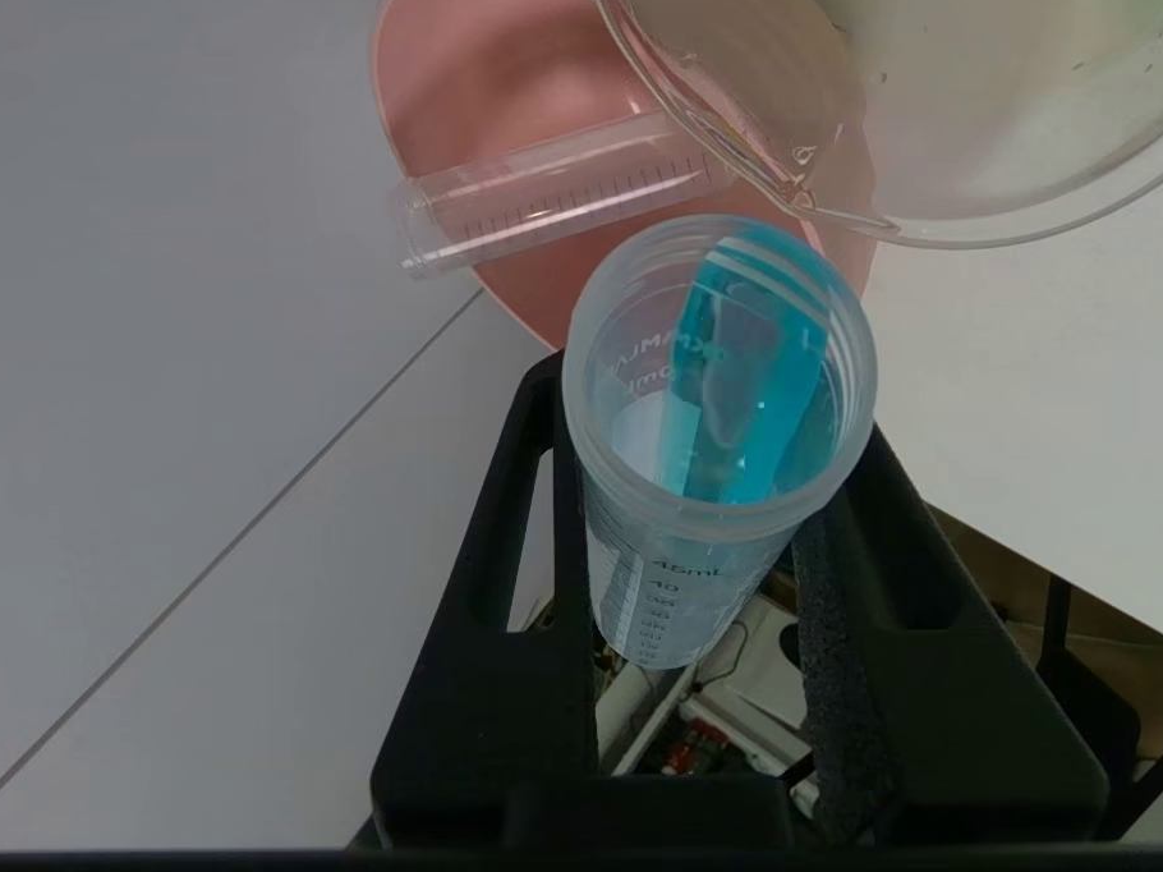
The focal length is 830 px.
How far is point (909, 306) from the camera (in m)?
0.284
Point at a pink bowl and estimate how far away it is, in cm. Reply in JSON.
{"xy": [469, 79], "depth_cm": 24.9}
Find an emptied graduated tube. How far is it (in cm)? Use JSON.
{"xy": [557, 200], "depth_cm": 24.7}
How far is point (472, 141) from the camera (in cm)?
26.1
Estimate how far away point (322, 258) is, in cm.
34.1
